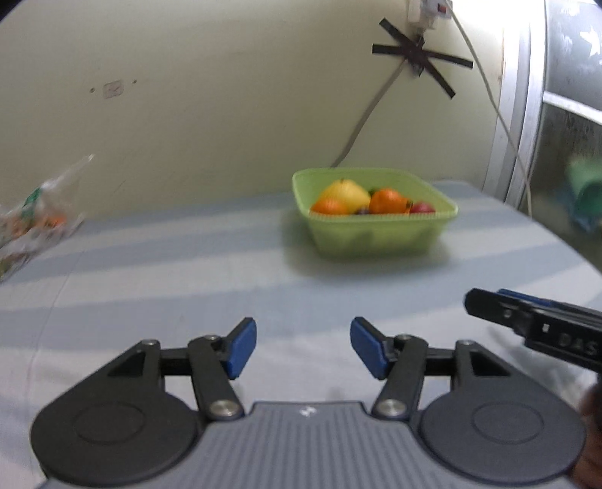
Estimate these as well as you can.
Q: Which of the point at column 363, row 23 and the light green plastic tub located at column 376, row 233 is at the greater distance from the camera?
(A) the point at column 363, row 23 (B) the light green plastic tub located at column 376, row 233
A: A
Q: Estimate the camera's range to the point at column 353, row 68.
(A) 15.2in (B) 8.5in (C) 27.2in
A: A
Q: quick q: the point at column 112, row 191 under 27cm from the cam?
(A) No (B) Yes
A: A
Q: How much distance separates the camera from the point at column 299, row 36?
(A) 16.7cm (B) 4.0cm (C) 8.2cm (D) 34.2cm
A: D
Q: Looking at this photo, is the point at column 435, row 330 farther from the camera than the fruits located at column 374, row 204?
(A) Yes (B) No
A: B
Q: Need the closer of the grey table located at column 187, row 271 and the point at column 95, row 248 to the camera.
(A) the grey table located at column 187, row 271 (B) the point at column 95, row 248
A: A
